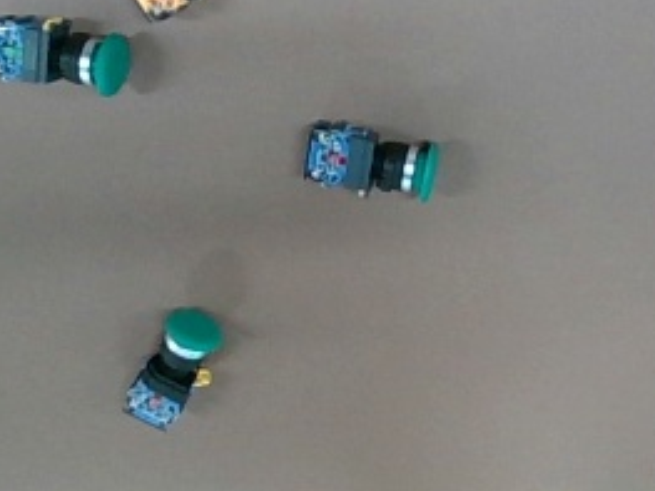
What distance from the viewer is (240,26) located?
0.589m

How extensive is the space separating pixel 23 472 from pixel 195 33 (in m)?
0.344

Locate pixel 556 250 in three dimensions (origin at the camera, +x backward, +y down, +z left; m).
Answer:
(-0.614, 0.003, -0.149)

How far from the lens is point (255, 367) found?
26.49 inches

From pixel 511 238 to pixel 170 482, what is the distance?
30.2 cm

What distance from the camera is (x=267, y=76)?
59.8cm

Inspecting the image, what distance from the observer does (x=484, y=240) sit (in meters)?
0.618

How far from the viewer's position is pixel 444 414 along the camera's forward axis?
2.191ft

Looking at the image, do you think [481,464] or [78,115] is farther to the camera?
[481,464]

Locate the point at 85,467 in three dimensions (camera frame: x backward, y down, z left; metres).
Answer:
(-0.719, 0.155, 0.167)

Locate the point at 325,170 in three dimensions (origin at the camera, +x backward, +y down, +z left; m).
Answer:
(-0.586, -0.046, 0.000)

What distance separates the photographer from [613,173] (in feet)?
1.936

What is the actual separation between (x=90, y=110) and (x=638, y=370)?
394 millimetres

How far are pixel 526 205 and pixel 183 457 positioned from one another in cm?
30.1

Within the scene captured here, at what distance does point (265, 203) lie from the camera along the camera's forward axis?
0.628 m

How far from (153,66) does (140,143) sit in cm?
5.1

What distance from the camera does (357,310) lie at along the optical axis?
2.125 feet

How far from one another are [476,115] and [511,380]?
0.608ft

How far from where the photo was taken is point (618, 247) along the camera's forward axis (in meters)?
0.608
